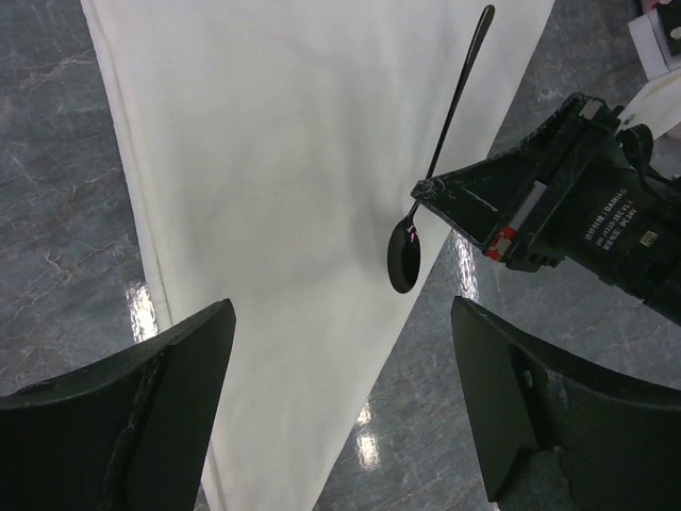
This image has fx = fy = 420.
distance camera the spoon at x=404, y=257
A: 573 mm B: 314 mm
B
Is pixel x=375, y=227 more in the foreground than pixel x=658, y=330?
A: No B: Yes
B
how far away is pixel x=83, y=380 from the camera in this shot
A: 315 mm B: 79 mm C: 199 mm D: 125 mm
B
